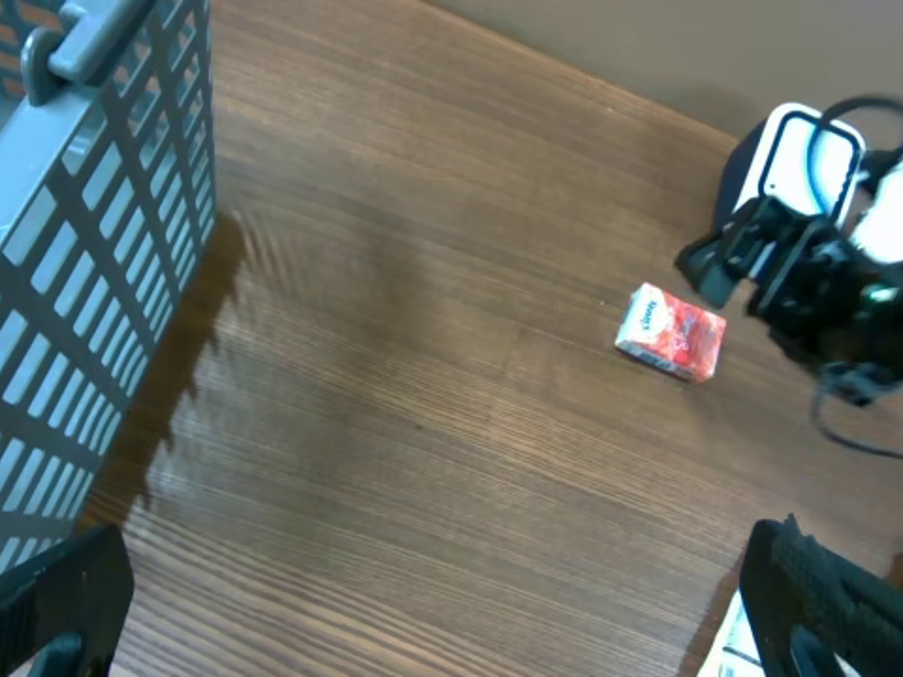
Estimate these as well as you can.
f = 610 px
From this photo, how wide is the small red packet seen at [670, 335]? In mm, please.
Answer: 76 mm
